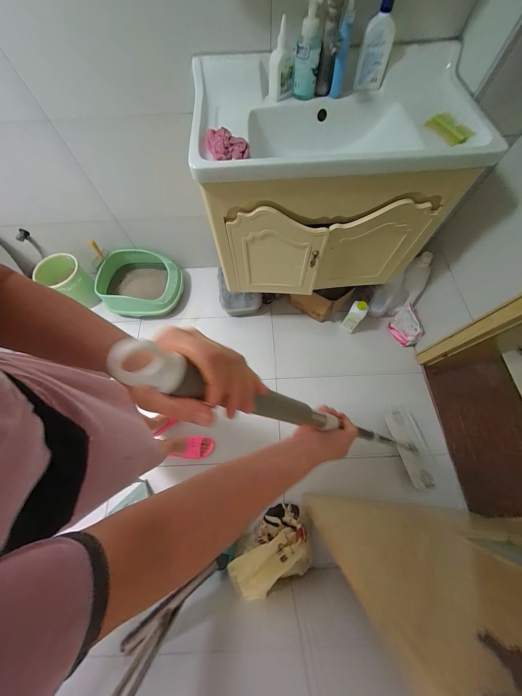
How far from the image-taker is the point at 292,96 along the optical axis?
0.714m

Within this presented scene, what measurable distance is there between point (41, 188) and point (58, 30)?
0.627 meters

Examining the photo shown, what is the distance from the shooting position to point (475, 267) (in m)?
1.005

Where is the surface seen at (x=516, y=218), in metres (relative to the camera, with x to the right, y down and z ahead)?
(0.953, -0.482, 0.847)

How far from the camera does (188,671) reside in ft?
1.786

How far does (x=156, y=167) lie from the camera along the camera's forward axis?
98.8 centimetres

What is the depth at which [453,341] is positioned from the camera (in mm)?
996

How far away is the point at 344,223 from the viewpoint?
73.7cm

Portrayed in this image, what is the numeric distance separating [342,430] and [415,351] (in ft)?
3.805

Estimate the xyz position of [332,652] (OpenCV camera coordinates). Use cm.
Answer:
(16.9, 72.2, 53.9)

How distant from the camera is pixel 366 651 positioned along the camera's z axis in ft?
1.723

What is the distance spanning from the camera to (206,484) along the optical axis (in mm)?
271

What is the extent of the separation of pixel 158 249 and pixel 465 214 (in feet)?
4.940

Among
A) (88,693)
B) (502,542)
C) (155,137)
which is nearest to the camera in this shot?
(88,693)

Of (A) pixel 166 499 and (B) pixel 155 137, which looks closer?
(A) pixel 166 499

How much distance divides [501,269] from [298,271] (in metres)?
0.875

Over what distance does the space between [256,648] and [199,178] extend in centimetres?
122.2

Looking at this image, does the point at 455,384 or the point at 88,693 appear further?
the point at 455,384

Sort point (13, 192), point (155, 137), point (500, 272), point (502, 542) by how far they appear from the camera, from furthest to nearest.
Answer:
point (13, 192), point (500, 272), point (155, 137), point (502, 542)

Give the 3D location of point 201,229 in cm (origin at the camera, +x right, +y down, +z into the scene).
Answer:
(-33.1, -65.9, 125.9)

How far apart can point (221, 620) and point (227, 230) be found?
1206 millimetres

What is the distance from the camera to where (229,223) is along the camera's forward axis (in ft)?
2.400

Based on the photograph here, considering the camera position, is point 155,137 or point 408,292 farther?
point 408,292
